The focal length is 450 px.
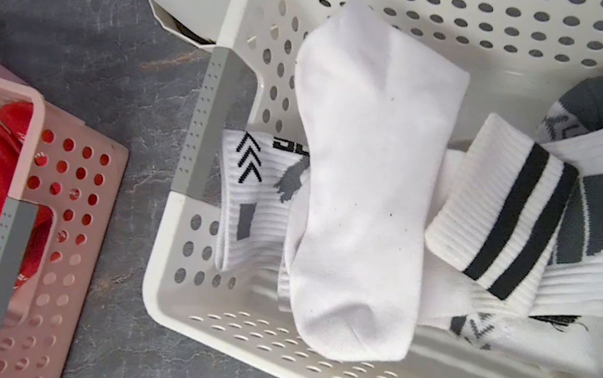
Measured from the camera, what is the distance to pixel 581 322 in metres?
0.198

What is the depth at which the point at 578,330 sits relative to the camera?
0.651 ft

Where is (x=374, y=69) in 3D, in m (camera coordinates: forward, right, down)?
(0.238, 0.040, -0.056)

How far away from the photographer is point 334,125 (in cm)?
24.1

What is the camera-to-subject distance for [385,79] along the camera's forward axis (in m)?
0.240

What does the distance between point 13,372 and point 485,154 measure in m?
0.336

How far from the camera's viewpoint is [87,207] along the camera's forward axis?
36.1 centimetres

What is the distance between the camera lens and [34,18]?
47.0 centimetres

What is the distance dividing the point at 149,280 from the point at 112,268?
138 mm

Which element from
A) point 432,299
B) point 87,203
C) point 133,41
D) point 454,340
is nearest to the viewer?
point 432,299

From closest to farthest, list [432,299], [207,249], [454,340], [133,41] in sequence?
[432,299], [454,340], [207,249], [133,41]

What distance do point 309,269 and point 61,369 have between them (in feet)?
0.823

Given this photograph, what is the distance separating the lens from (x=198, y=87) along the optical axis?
1.242 feet

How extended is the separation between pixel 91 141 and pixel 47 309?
11.6cm

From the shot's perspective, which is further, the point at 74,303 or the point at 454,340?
the point at 74,303

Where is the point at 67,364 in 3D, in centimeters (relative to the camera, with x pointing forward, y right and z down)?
(37.1, -18.1, 13.1)

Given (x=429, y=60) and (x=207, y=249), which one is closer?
(x=429, y=60)

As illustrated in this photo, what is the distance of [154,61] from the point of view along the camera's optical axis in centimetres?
40.2

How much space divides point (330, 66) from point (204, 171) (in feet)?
0.291

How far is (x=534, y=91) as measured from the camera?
268 mm

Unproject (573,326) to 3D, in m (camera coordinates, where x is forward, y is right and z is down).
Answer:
(0.200, 0.136, 0.063)

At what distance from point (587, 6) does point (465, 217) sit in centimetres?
11.2

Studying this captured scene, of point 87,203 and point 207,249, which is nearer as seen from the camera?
point 207,249
